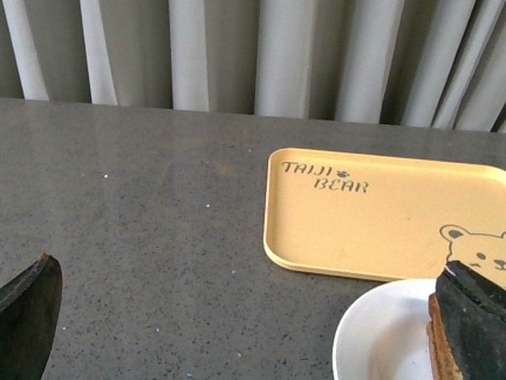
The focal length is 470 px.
- What's the lateral misalignment of the plate seen at 382,360 relative to the jaws (millimeters)?
- 127 millimeters to the right to line up with the plate seen at 382,360.
- in the cam frame, jaws up or down toward the plate seen at 382,360
- In the picture, down.
